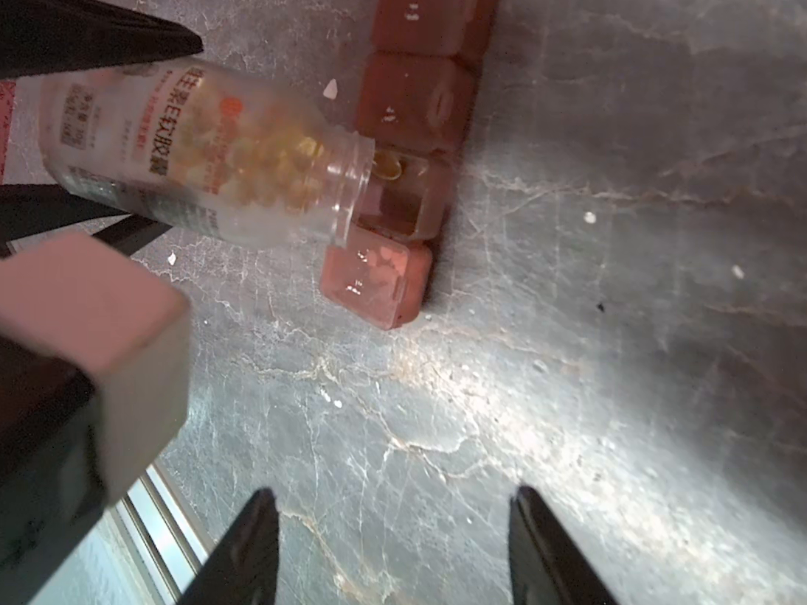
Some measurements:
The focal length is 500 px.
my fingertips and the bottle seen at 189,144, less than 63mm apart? no
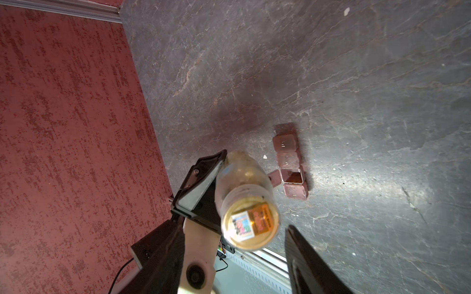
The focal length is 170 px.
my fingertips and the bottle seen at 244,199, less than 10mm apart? no
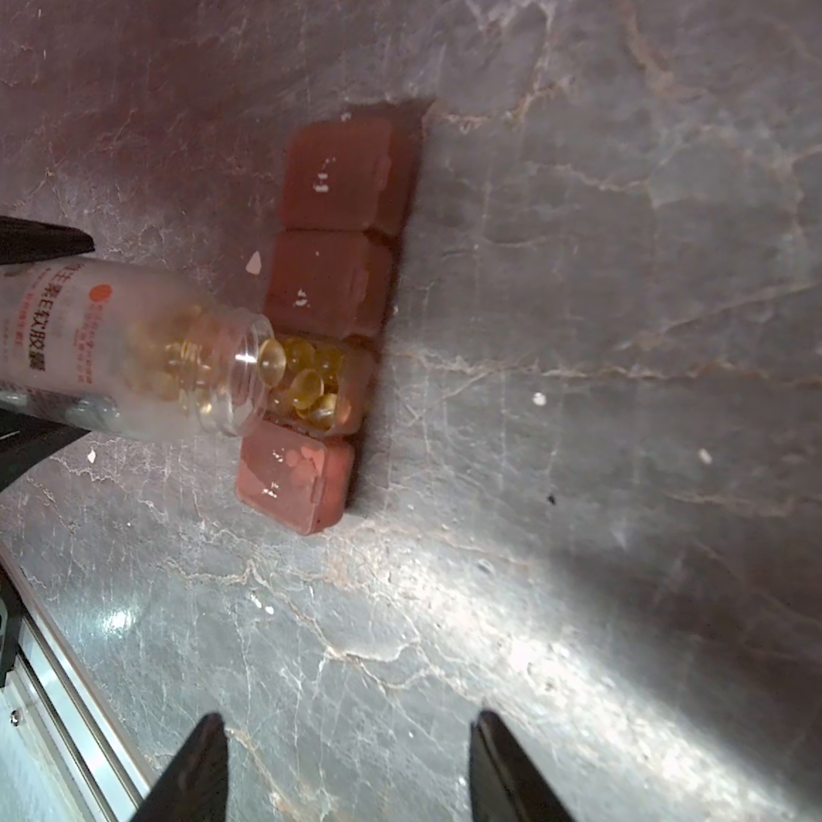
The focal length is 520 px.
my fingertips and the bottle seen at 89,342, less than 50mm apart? no
